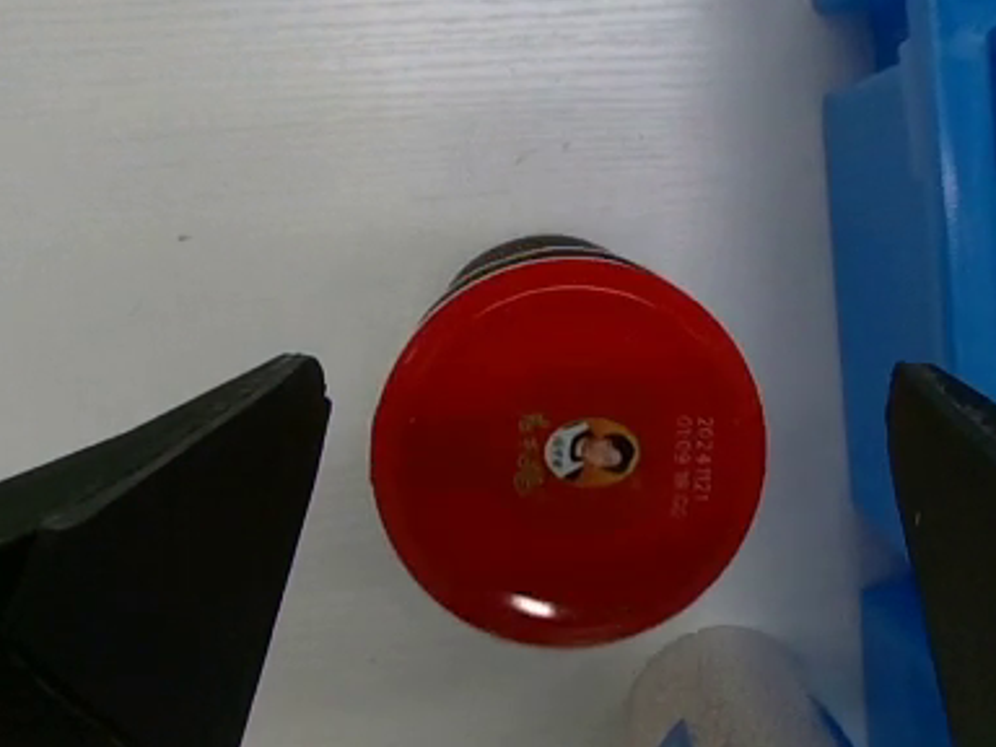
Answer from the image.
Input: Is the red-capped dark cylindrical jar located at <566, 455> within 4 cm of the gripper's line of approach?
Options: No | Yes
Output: Yes
